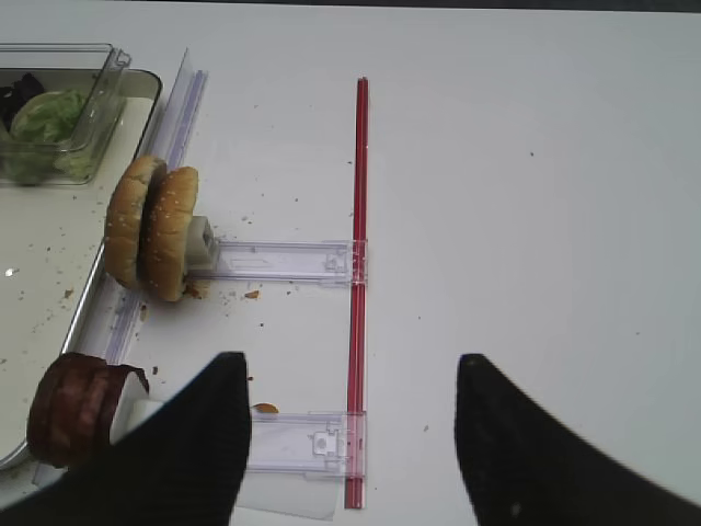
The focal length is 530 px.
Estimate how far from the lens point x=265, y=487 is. Maybe 31.3cm.
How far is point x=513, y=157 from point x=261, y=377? I get 29.2cm.
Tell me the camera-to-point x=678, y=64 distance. Approximately 56.4cm.
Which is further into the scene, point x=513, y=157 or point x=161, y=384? Point x=513, y=157, it's more distant.
